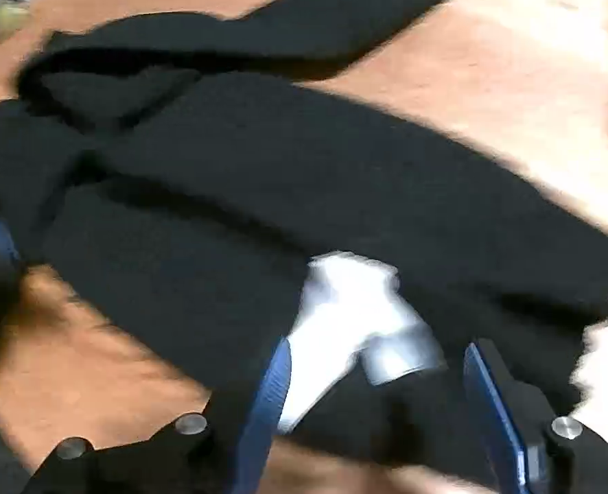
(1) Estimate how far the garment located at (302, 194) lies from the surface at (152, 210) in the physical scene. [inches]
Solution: 3.9 inches
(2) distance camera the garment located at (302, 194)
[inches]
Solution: 9.4 inches
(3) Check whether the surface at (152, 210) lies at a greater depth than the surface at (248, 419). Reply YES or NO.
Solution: YES
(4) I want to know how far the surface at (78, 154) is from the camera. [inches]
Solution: 10.8 inches
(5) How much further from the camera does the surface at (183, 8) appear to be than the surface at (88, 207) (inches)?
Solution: 4.3 inches
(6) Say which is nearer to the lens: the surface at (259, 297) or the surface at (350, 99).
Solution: The surface at (259, 297)
